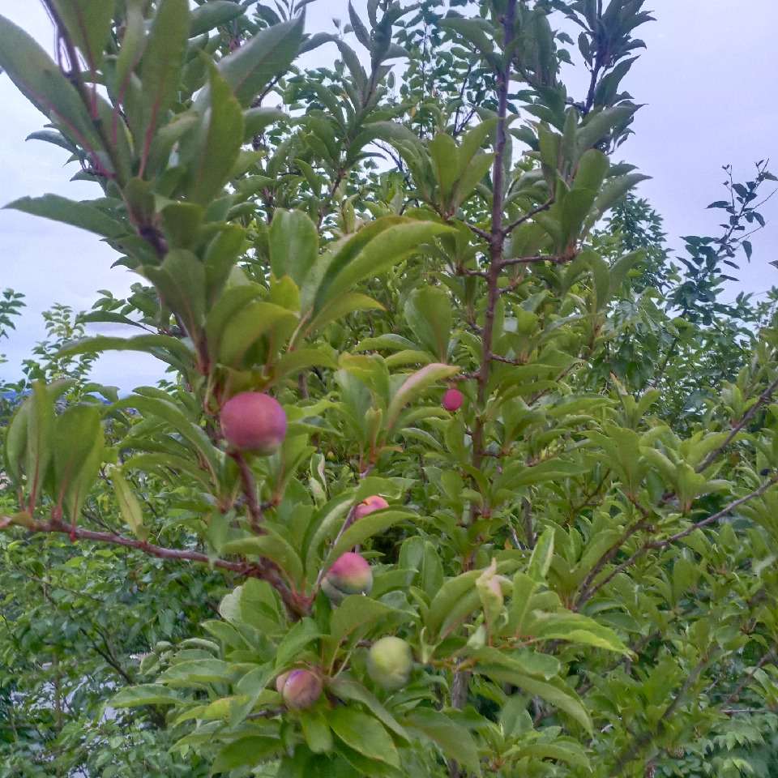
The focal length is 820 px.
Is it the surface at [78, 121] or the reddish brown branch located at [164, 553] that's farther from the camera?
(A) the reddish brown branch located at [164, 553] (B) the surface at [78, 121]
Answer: A
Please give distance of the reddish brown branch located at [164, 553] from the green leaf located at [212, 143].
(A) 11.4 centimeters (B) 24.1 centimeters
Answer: B
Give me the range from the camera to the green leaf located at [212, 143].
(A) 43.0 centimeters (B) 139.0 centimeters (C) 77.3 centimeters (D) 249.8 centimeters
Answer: A
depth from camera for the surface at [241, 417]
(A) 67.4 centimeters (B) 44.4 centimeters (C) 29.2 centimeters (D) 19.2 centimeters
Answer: B
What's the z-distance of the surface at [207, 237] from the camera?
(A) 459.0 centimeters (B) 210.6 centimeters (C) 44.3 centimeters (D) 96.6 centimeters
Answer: C
